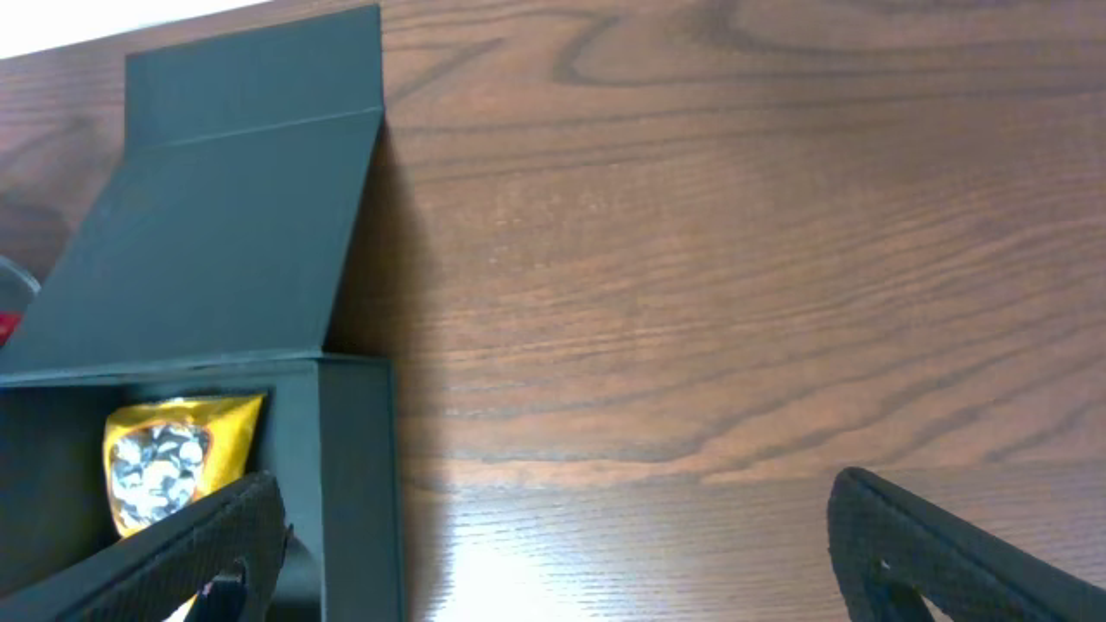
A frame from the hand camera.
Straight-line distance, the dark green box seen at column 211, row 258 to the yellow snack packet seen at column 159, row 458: 12.4 centimetres.
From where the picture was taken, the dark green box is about 32.3 centimetres away.
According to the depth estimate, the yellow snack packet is 33.0 centimetres from the camera.
